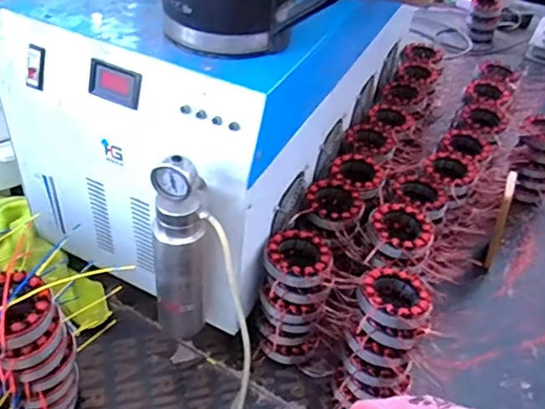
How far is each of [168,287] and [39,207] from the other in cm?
28.6

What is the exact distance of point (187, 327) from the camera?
697mm

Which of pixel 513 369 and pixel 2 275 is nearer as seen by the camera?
pixel 2 275

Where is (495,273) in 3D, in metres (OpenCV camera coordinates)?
(0.381, 0.118, 0.962)

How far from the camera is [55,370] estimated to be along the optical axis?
24.42 inches

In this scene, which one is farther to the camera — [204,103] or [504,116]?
[504,116]

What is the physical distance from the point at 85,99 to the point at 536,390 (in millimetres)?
731

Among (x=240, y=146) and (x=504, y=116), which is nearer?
(x=240, y=146)

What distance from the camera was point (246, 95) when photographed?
21.22 inches

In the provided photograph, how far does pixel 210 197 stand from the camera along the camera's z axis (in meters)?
0.612

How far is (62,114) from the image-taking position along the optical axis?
645mm

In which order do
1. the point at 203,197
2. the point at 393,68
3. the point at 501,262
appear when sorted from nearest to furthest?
the point at 203,197 < the point at 501,262 < the point at 393,68

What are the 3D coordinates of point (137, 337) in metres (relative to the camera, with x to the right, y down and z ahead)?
(-0.199, 0.195, 0.791)

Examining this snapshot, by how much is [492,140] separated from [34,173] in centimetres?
74.5

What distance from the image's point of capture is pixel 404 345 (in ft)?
2.168

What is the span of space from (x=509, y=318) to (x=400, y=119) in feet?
1.240

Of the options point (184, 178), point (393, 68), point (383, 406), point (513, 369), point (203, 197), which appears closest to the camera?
point (383, 406)

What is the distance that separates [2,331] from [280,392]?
38.1 centimetres

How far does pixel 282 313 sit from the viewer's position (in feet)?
2.326

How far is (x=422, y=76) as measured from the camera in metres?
1.091

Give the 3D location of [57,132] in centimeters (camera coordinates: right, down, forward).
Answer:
(-27.2, -9.1, 66.5)

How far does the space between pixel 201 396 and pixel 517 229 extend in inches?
26.03

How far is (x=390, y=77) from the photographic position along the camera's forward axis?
1087 mm
